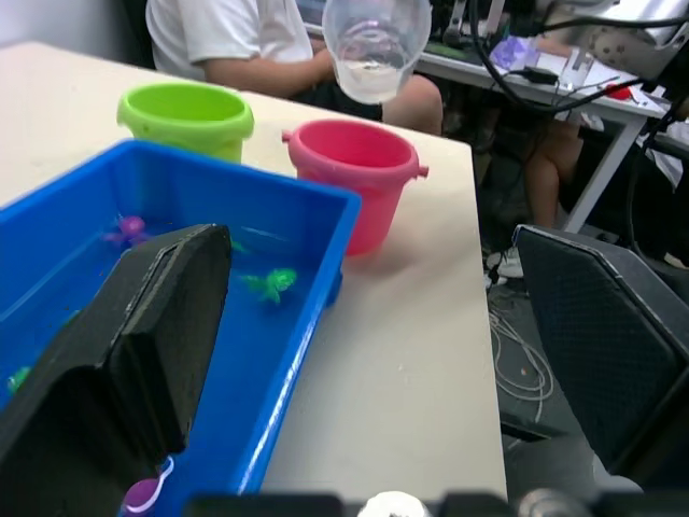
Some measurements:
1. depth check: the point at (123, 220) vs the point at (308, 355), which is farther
The point at (123, 220) is further.
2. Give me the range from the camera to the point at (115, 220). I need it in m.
The camera is 0.317 meters from the point at (115, 220).
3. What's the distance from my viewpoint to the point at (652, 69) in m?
0.331 meters from the camera.
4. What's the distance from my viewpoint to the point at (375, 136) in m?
Roughly 0.390 meters.
